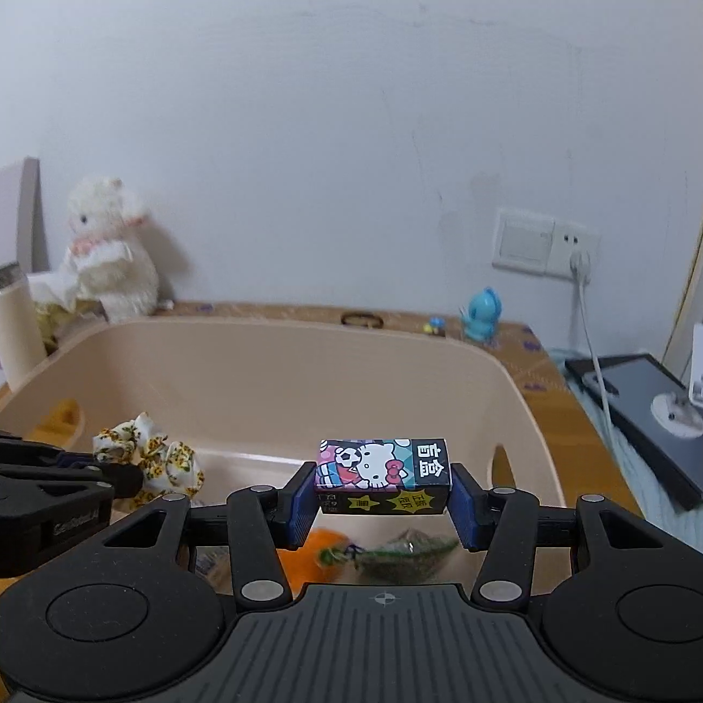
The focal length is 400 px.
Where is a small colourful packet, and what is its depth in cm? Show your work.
Pixel: (360, 477)
Endpoints: (383, 439), (383, 514)
Span in the image = 514 - 439 = 75 px
Physical span ≈ 2.6 cm
Distance from the camera = focal length * physical span / span in the image = 400 * 2.6 / 75 = 13.9 cm
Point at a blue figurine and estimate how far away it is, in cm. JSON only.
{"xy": [484, 311], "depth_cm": 51.9}
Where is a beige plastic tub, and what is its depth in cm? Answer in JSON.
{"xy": [252, 393], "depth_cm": 28.3}
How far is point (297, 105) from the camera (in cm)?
44.2
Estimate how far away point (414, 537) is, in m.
0.21
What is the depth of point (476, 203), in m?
0.52
